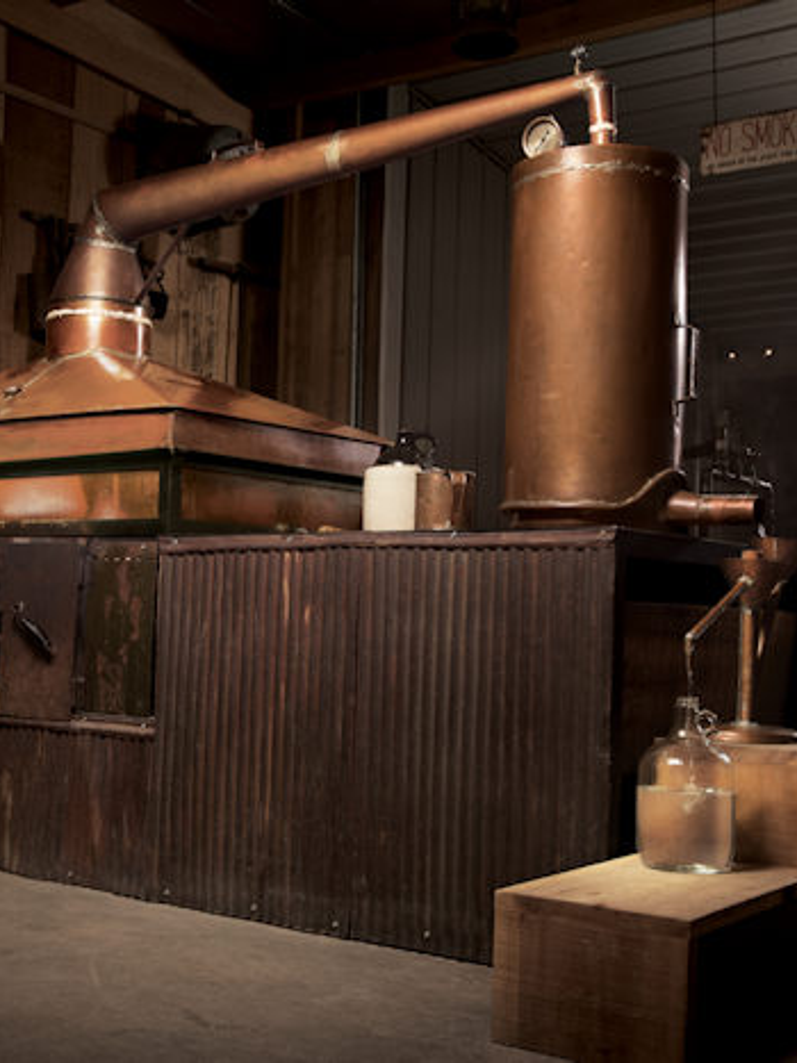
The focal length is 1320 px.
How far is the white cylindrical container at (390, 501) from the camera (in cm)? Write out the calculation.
Endpoints: (392, 462), (392, 532)
True size ~ 18.7 cm
Apparent size = 532 - 462 = 70 px
Depth = focal length * true size / apparent size = 1320 * 18.7 / 70 = 352.6 cm
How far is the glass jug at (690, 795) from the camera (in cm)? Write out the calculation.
Endpoints: (685, 695), (684, 873)
True size ~ 35.3 cm
Apparent size = sqrt((685 - 684)**2 + (873 - 695)**2) = 178 px
Depth = focal length * true size / apparent size = 1320 * 35.3 / 178 = 261.8 cm
